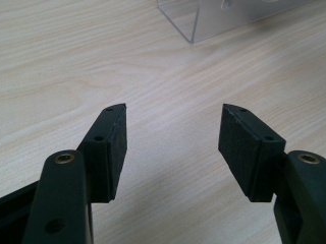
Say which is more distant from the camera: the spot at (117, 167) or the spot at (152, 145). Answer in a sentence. Checking the spot at (117, 167) against the spot at (152, 145), the farther from the camera turns out to be the spot at (152, 145).
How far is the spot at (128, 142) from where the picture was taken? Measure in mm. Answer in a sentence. From where the picture was taken, the spot at (128, 142) is about 147mm away.
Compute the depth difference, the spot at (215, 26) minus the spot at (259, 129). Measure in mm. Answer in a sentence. The spot at (215, 26) is farther from the camera than the spot at (259, 129) by 112mm.
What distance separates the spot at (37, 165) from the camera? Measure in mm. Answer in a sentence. The camera sees the spot at (37, 165) at a depth of 135mm.
